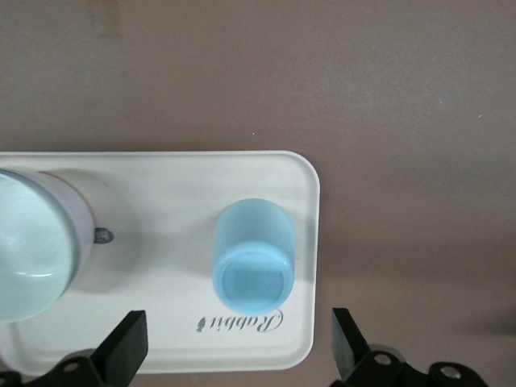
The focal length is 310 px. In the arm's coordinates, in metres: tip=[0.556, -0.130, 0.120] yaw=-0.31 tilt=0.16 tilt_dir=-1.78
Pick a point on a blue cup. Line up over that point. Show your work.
Blue cup: pixel (251, 267)
Going straight down, the gripper lands at: (243, 275)
Error right in the picture ~ 0.006 m
Error up in the picture ~ 0.005 m
Picture right, in the arm's axes = (cos(yaw), sin(yaw)) = (cos(-0.31), sin(-0.31)) = (0.952, -0.305)
Picture up, in the arm's axes = (-sin(yaw), cos(yaw)) = (0.305, 0.952)
Move = error right * picture right + error up * picture up = 0.006 * (0.952, -0.305) + 0.005 * (0.305, 0.952) = (0.007, 0.003) m
New position = tip + move = (0.556, -0.130) + (0.007, 0.003) = (0.563, -0.127) m
Distance to move = sqrt(0.007**2 + 0.003**2) = 0.008 m
Lined up before the move (within 0.02 m)? 0.008 < 0.02, so yes
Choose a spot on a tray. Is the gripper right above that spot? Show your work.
Tray: pixel (160, 339)
Going straight down, the gripper lands at: (243, 275)
Error right in the picture ~ -0.091 m
Error up in the picture ~ -0.113 m
Picture right, in the arm's axes = (cos(yaw), sin(yaw)) = (cos(-0.31), sin(-0.31)) = (0.952, -0.305)
Picture up, in the arm's axes = (-sin(yaw), cos(yaw)) = (0.305, 0.952)
Move = error right * picture right + error up * picture up = -0.091 * (0.952, -0.305) + (-0.113) * (0.305, 0.952) = (-0.121, -0.080) m
New position = tip + move = (0.556, -0.130) + (-0.121, -0.080) = (0.435, -0.210) m
Distance to move = sqrt((-0.121)**2 + (-0.080)**2) = 0.145 m
Lined up (within 0.02 m)? 0.145 >= 0.02, so no
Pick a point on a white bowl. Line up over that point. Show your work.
White bowl: pixel (28, 250)
Going straight down, the gripper lands at: (243, 275)
Error right in the picture ~ -0.190 m
Error up in the picture ~ -0.006 m (measured in the arm's xy plane; from this camera angle, the point appears above the landing spot)
Picture right, in the arm's axes = (cos(yaw), sin(yaw)) = (cos(-0.31), sin(-0.31)) = (0.952, -0.305)
Picture up, in the arm's axes = (-sin(yaw), cos(yaw)) = (0.305, 0.952)
Move = error right * picture right + error up * picture up = -0.190 * (0.952, -0.305) + (-0.006) * (0.305, 0.952) = (-0.183, 0.052) m
New position = tip + move = (0.556, -0.130) + (-0.183, 0.052) = (0.373, -0.078) m
Distance to move = sqrt((-0.183)**2 + 0.052**2) = 0.190 m
Lined up before the move (within 0.02 m)? 0.190 >= 0.02, so no
